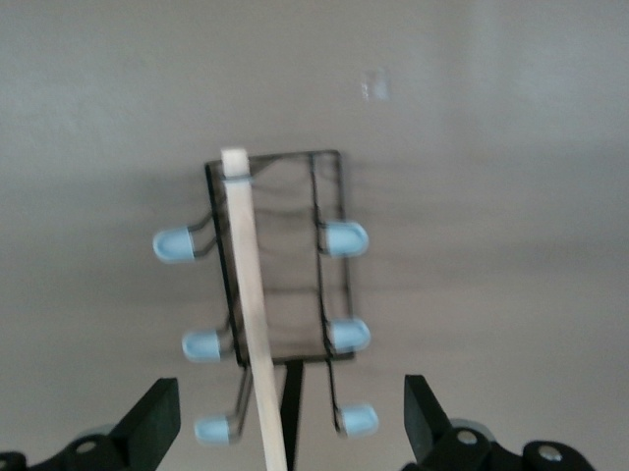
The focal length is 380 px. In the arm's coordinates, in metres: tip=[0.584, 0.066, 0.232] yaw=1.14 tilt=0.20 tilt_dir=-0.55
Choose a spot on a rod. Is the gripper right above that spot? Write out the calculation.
Rod: at (253, 314)
Going straight down, the gripper lands at: (312, 235)
Gap right in the picture ≈ -0.028 m
Gap up in the picture ≈ 0.004 m
Picture right, in the arm's axes = (cos(yaw), sin(yaw)) = (cos(1.14), sin(1.14)) = (0.418, 0.909)
Picture up, in the arm's axes = (-sin(yaw), cos(yaw)) = (-0.909, 0.418)
Move = gap right × picture right + gap up × picture up = -0.028 × (0.418, 0.909) + 0.004 × (-0.909, 0.418) = (-0.015, -0.024) m
New position = tip + move = (0.584, 0.066) + (-0.015, -0.024) = (0.569, 0.042) m
Distance to move = √((-0.015)² + (-0.024)²) = 0.028 m
Lined up (within 0.02 m)? 0.028 ≥ 0.02, so no
